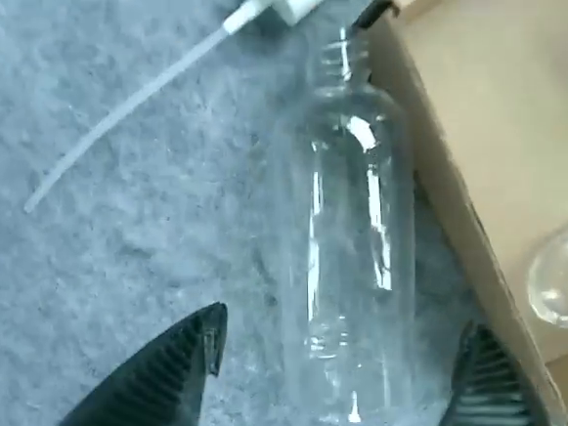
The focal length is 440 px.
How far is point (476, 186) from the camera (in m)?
0.154
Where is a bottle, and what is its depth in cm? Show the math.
Pixel: (546, 285)
Endpoints: (547, 242), (547, 321)
Size in the image = 321 − 242 = 79 px
Real size ≈ 3.0 cm
Depth = focal length × real size / size in the image = 440 × 3.0 / 79 = 16.7 cm
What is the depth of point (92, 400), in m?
0.081
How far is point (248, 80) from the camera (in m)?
0.147
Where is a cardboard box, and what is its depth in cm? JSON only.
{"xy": [475, 68], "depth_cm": 14.6}
